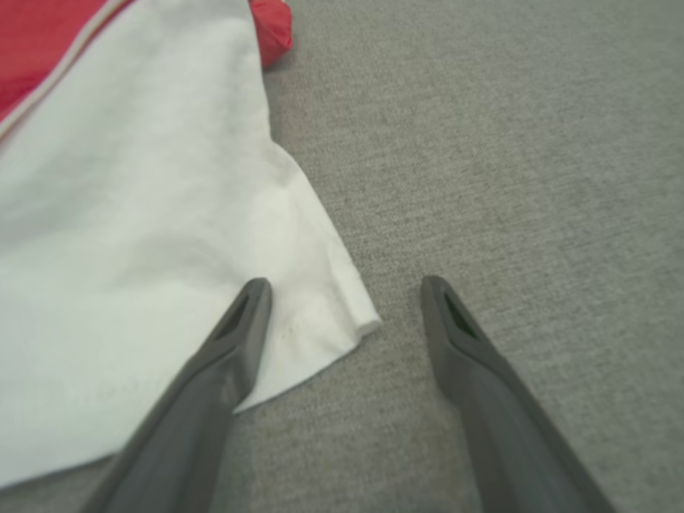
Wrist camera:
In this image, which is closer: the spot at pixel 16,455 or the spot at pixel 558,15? spot at pixel 16,455
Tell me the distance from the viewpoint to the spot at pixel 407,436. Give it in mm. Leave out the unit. 82
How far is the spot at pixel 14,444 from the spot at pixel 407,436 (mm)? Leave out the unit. 83
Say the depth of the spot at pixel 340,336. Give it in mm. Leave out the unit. 92
